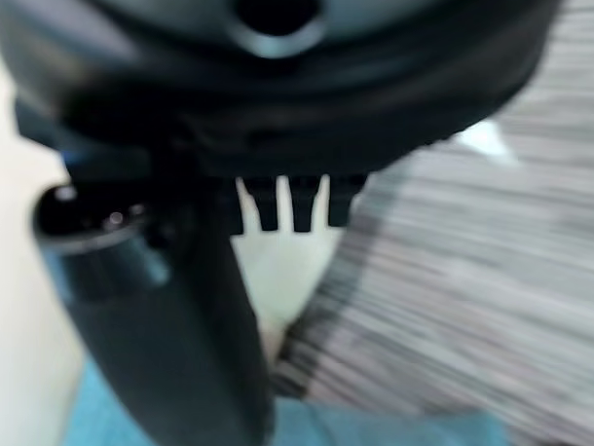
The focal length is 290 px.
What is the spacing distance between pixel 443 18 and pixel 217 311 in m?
0.072

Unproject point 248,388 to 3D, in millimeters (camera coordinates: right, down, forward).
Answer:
(-15, 50, 88)

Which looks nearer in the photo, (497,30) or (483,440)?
(497,30)

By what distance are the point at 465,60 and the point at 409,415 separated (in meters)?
0.411

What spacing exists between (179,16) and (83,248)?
0.143 ft

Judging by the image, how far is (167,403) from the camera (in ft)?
0.257

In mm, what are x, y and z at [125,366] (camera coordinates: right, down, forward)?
(-41, 34, 69)

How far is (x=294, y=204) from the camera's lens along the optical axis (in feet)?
0.397

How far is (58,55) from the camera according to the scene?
43 millimetres

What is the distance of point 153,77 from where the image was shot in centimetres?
4.5

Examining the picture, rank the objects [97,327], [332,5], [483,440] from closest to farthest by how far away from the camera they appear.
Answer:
[332,5], [97,327], [483,440]

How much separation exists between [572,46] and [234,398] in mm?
715

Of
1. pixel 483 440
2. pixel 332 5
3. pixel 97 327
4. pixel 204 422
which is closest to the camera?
pixel 332 5

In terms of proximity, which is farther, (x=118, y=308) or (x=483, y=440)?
(x=483, y=440)

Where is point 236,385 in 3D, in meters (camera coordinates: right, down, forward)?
(-0.018, 0.047, 0.084)

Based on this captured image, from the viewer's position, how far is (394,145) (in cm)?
6.1

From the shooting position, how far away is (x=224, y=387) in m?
0.082

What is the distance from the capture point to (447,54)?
46 millimetres

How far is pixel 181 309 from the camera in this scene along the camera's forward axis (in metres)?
0.065

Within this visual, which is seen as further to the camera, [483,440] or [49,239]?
[483,440]

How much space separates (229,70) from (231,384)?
79 millimetres

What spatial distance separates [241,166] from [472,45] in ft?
0.148

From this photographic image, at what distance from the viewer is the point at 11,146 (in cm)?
18.9
